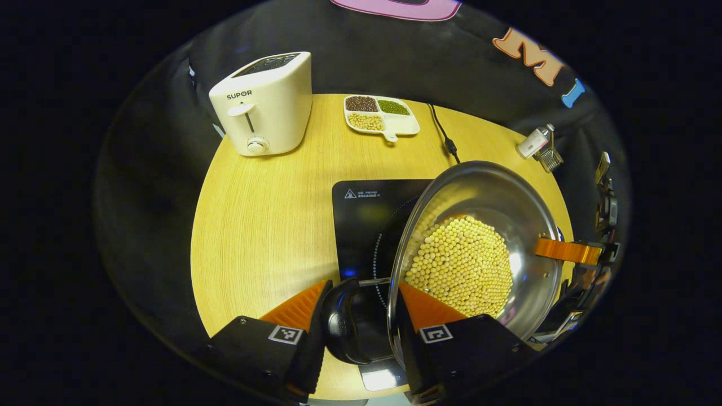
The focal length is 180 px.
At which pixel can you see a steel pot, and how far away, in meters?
[480, 192], 0.175 meters

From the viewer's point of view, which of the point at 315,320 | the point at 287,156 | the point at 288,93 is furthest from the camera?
the point at 287,156

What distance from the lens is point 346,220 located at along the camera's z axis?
18.9 centimetres

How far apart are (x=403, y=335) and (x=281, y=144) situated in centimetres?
28.6

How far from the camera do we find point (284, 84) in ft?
0.492

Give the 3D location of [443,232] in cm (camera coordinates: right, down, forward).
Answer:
(9.4, 3.3, 18.7)

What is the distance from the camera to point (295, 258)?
203 mm

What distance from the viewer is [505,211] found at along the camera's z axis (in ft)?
0.610

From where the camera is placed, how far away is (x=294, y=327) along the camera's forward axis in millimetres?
71

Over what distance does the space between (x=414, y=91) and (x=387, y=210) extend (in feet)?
1.317

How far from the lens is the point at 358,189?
0.205 m

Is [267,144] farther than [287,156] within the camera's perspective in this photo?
No

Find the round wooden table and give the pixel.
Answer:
(254, 225)

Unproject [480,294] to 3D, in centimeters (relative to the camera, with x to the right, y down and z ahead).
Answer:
(14.7, 12.3, 16.0)

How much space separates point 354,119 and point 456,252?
0.306 m

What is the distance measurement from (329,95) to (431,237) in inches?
16.24

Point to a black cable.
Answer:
[443, 133]

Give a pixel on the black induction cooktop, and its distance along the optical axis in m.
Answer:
(366, 214), 0.194 m

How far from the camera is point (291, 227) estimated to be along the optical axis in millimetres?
219

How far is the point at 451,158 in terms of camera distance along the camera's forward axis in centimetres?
33.2

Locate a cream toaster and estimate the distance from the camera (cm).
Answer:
[262, 105], 16.0 cm
